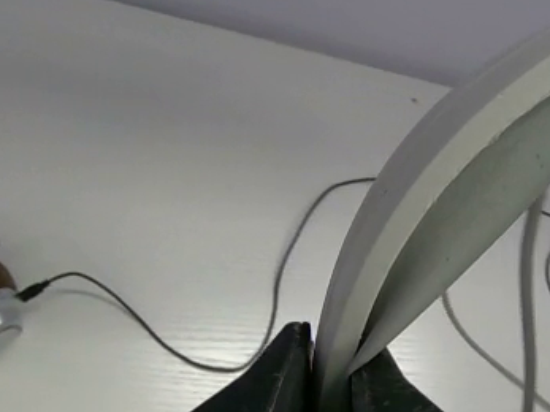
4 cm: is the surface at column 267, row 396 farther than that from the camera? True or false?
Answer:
true
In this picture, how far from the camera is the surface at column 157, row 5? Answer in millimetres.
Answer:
That's 593 mm.
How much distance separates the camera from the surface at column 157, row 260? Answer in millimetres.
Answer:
Roughly 495 mm from the viewpoint.
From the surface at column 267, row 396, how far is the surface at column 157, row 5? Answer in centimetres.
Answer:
I get 54.8 cm.
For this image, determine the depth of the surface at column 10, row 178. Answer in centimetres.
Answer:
I'd estimate 49.1 cm.
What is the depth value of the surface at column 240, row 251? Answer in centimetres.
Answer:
Maybe 51.7 cm.
